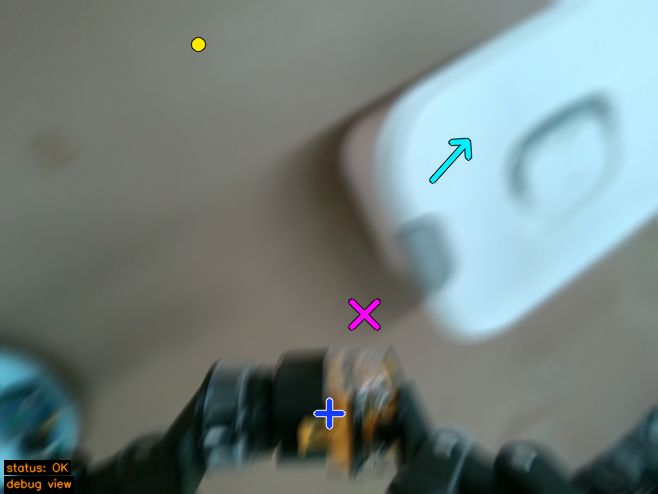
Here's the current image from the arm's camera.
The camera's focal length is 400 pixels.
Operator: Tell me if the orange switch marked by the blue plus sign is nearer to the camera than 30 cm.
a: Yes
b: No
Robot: a
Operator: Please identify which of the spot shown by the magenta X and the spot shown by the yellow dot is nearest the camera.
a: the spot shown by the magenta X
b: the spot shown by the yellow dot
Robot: b
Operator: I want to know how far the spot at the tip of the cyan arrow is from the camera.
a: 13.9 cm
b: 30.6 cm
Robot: b
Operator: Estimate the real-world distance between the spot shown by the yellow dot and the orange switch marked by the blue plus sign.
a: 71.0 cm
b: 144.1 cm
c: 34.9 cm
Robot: c
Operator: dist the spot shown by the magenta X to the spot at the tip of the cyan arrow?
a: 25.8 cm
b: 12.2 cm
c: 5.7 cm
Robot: a
